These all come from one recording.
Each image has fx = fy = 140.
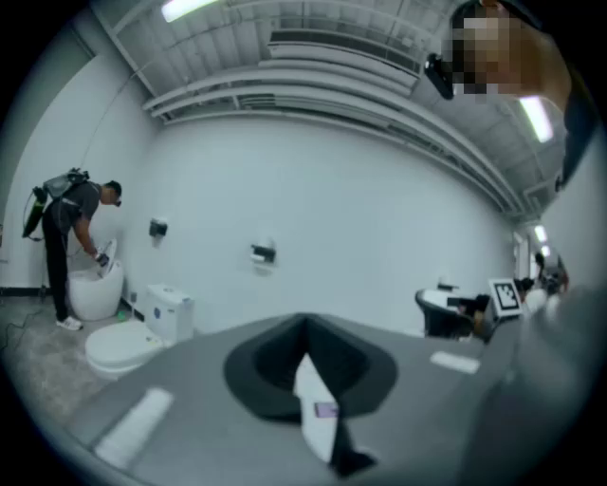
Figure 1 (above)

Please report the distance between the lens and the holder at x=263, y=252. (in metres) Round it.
1.06 m
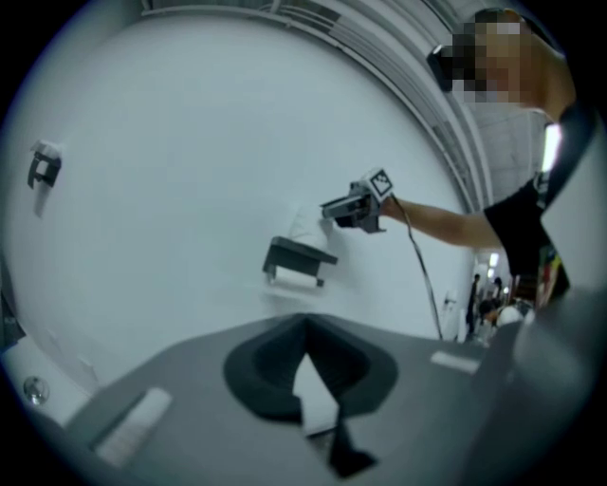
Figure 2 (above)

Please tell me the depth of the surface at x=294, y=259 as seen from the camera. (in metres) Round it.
0.42 m
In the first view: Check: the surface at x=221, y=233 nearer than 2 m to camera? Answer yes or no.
Yes
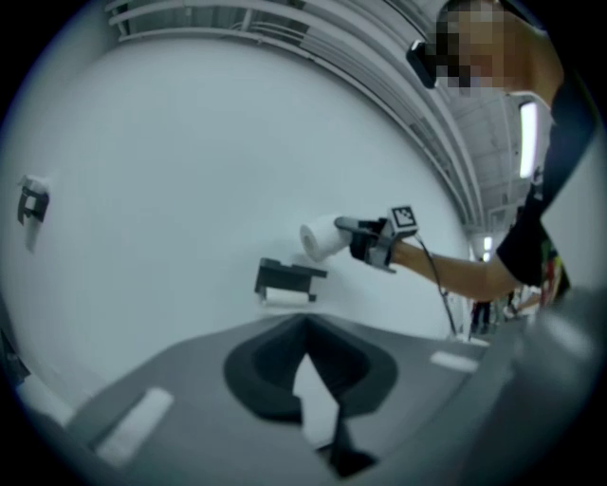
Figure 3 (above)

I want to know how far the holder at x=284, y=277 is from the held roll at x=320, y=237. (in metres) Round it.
0.18 m
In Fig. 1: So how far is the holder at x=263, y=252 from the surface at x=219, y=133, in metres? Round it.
1.48 m
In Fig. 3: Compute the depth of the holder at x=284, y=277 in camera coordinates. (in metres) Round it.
0.41 m
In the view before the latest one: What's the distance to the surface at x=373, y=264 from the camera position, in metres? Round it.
0.56 m
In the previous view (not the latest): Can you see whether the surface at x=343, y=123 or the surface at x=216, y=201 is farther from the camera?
The surface at x=343, y=123
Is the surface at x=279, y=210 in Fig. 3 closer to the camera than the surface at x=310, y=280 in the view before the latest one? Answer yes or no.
No
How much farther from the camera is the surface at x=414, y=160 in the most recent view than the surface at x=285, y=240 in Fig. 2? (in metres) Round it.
0.73 m
